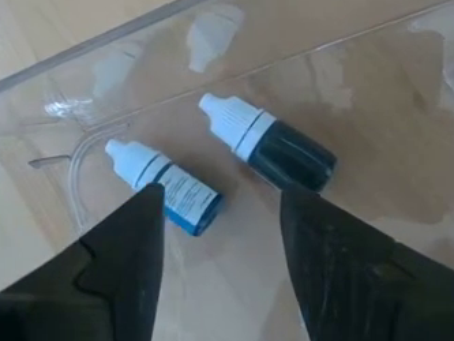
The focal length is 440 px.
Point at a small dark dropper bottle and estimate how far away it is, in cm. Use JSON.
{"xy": [281, 153], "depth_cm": 13.7}
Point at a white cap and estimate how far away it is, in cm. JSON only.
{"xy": [241, 123], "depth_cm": 14.2}
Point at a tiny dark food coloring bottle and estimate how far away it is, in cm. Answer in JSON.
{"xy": [145, 167], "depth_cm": 15.7}
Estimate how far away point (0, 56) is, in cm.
20.7
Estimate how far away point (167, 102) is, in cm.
17.6
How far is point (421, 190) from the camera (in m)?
0.143
